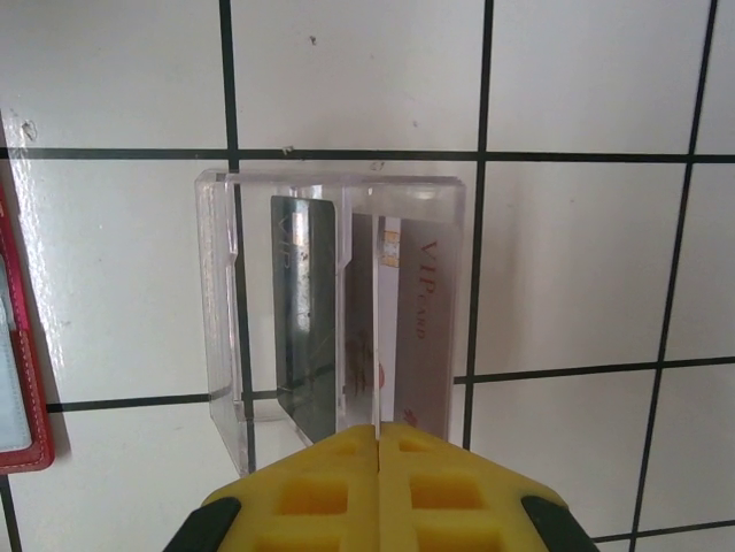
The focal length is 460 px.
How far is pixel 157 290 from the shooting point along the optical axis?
179mm

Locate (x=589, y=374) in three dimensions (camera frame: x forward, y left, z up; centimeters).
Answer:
(21.9, -10.8, -4.5)

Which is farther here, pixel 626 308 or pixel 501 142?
pixel 626 308

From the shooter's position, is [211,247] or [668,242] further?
[668,242]

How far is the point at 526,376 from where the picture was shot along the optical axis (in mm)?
214

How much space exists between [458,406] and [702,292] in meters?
0.132

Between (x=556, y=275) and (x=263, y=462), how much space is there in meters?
0.156

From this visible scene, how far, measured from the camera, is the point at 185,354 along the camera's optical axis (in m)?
0.186

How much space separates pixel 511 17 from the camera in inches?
7.00

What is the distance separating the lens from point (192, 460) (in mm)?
197

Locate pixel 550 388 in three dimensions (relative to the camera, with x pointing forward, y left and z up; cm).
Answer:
(21.7, -8.8, -5.2)

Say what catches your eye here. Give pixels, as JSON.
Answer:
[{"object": "clear plastic tray", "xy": [218, 299]}]

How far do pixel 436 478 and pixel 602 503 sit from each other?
221 mm

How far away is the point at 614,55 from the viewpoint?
18.7 centimetres

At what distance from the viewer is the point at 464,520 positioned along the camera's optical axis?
0.057m

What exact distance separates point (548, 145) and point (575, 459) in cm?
15.5

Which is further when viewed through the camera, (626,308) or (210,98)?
(626,308)

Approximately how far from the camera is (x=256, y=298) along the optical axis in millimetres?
185
